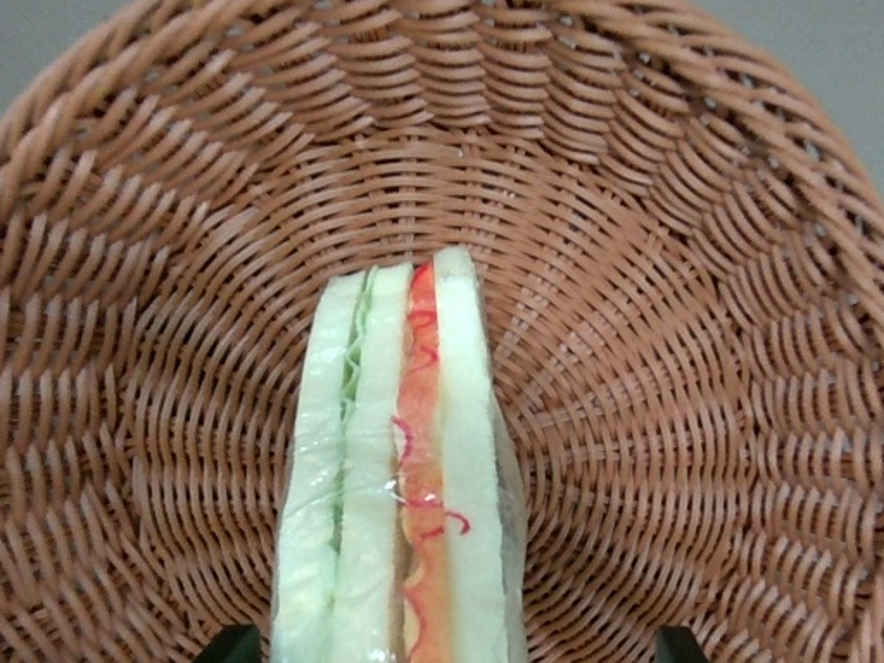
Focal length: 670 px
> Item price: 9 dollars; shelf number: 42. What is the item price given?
The item price is 9 dollars.
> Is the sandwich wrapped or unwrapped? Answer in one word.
Wrapped
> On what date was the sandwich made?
Can't tell from the photo.
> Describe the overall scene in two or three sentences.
A round, brown woven basket fills most of the view, seen from above against a grey surface. A sandwich in clear wrapping, with white bread and green and orange-red layers, lies inside it. Two dark tips, probably the gripper's, show at the bottom edge.
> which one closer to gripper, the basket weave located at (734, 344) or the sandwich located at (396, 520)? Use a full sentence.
Weighing the basket weave located at (734, 344) against the sandwich located at (396, 520), the one closer to the hand is the sandwich.
